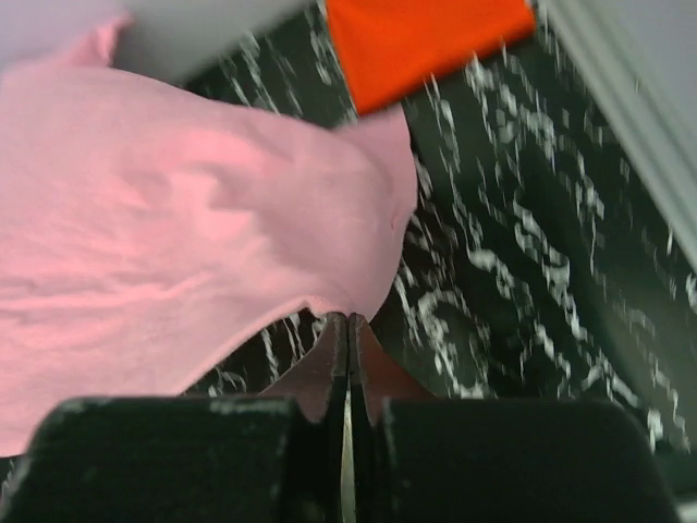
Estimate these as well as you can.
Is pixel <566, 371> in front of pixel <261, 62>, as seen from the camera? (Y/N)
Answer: Y
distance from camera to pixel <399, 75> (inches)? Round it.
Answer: approx. 21in
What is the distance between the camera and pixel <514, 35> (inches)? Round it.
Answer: approx. 20in
